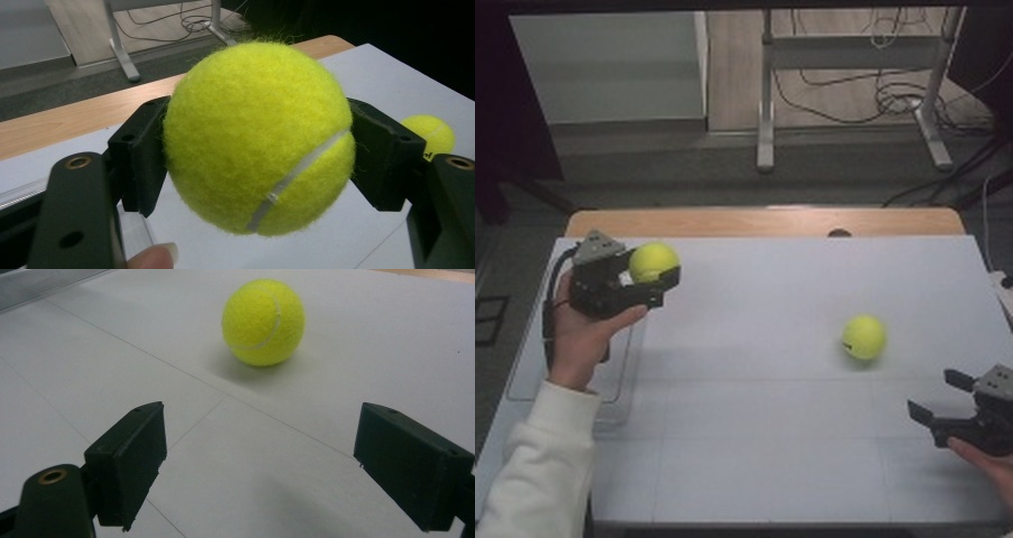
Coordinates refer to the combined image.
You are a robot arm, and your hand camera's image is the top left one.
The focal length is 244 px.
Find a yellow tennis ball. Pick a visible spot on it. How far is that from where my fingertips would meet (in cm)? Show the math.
Where the fingertips would meet: pixel (247, 124), depth ≈ 10.8 cm
Yellow tennis ball: pixel (257, 137), depth ≈ 7.1 cm
Forward = object depth − fingertip depth = 7.1 − 10.8 = -3.7 cm
Right of the fingertips ≈ 0.1 cm
Down from the fingertips ≈ 0.5 cm
Total distance = √(forward² + right² + down²) = √((-3.7)² + 0.1² + 0.5²) = 3.7 cm
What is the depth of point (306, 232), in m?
0.26
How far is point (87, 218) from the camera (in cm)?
5.5
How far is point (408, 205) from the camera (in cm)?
29.1
